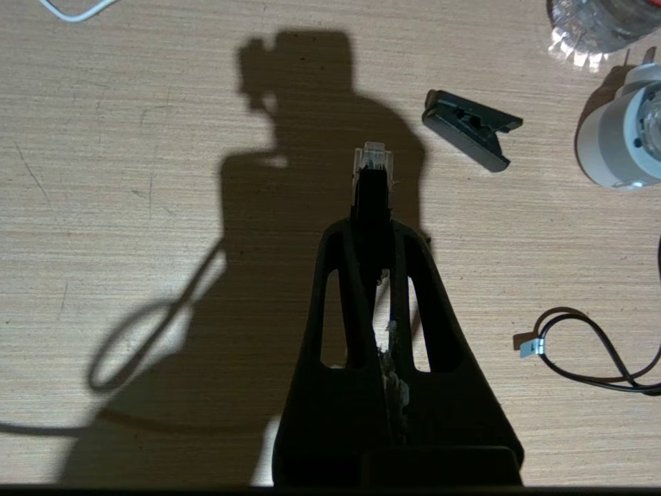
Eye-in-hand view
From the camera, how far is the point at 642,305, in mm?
281 mm.

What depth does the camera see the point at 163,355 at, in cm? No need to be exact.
26 cm.

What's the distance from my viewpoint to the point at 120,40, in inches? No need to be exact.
10 in.

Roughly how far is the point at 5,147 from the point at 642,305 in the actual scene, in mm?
396 mm.

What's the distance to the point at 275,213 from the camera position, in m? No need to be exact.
0.26 m.

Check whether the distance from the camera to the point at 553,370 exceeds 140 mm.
Yes.

